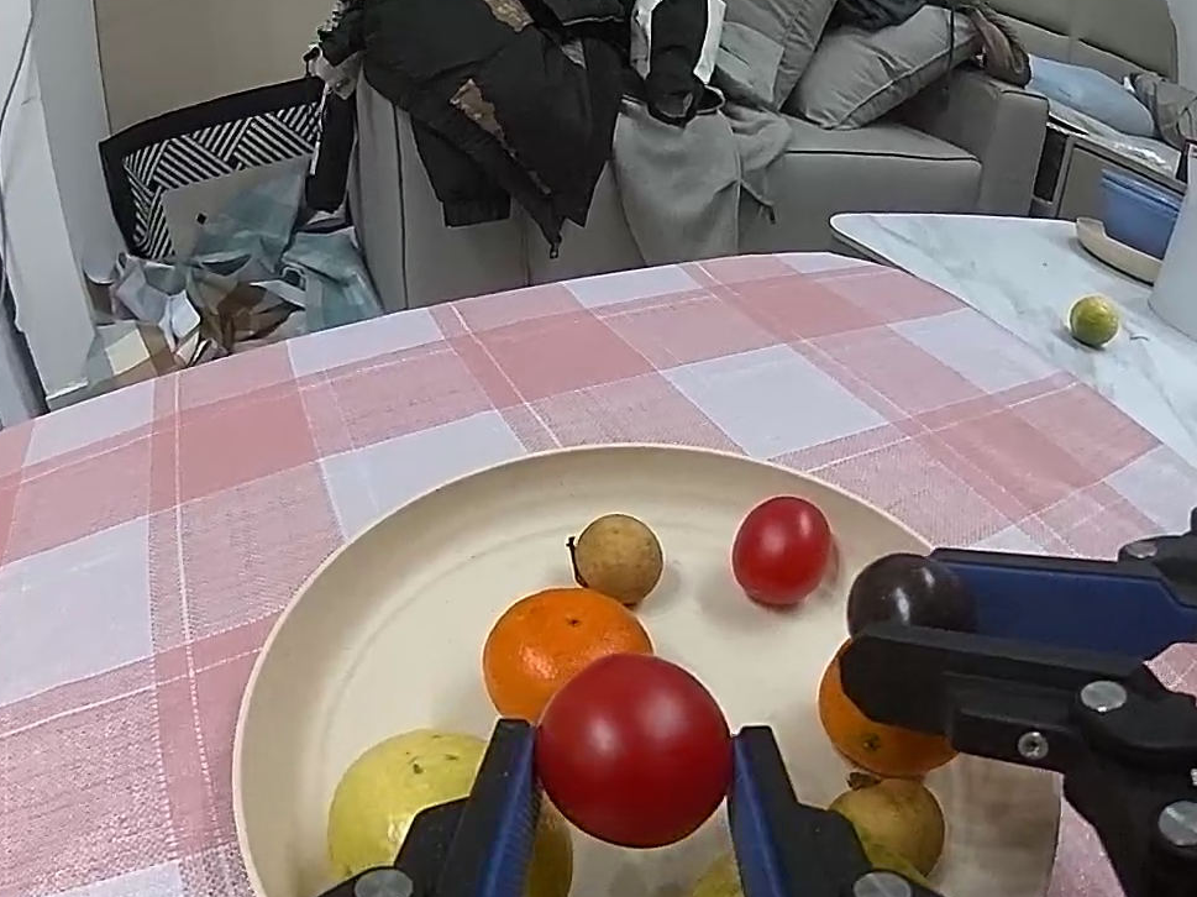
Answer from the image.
**In which direction, right or left, would the cream plate at pixel (376, 651) travel across the frame if it were taken away from the middle? Answer in JSON.**
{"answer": "left"}

**Does the part of the cream plate at pixel (376, 651) fall inside the right half of the frame? Answer in JSON.**
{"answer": "no"}

